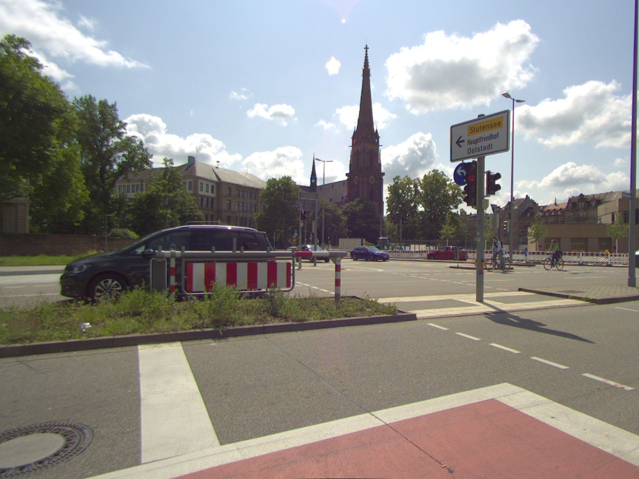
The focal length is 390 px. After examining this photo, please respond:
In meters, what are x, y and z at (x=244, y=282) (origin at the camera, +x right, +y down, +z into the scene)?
(-1.44, 0.80, 7.78)

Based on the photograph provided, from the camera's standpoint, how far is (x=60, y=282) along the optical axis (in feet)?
38.5

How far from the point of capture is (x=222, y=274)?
7590 mm

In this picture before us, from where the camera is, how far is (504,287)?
39.6 feet

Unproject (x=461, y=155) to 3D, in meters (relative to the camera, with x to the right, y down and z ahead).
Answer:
(3.76, -2.11, 10.15)

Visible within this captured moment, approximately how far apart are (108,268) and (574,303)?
10451mm

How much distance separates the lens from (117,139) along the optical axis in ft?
209

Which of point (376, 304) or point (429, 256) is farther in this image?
point (429, 256)

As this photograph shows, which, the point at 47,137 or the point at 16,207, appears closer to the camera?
the point at 47,137

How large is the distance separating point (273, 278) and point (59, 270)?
39.8ft

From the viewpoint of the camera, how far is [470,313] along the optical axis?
7.77 m

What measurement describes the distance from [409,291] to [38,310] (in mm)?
8141

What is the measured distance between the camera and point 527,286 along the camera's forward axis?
1175cm

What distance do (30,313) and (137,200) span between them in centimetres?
6040

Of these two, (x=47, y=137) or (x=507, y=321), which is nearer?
(x=507, y=321)

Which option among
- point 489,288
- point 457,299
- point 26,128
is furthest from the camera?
point 26,128

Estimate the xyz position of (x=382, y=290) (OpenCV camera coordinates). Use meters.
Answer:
(1.77, 1.36, 10.87)

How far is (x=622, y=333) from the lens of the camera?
6.30 metres

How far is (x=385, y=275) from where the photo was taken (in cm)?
1556

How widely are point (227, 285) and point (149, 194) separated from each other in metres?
58.7

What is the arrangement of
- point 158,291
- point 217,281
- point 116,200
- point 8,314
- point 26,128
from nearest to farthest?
point 8,314, point 158,291, point 217,281, point 26,128, point 116,200

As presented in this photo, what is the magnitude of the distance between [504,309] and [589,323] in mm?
1634

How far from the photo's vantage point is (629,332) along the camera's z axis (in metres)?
6.37
